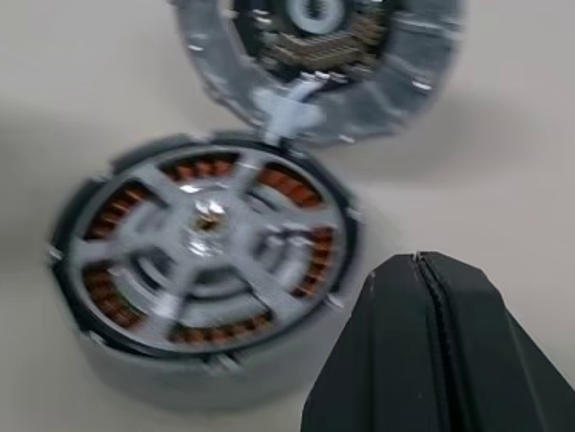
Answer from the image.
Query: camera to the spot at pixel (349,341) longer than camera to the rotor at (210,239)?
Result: no
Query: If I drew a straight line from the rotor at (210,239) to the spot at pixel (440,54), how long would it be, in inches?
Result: That's roughly 3.6 in.
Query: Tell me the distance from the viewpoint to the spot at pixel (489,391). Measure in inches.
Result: Maybe 2.5 in.
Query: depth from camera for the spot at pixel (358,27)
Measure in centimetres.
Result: Approximately 19.6 cm.
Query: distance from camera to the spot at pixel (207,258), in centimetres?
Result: Roughly 19.0 cm from the viewpoint.
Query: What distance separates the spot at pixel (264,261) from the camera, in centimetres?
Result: 18.8 cm from the camera.
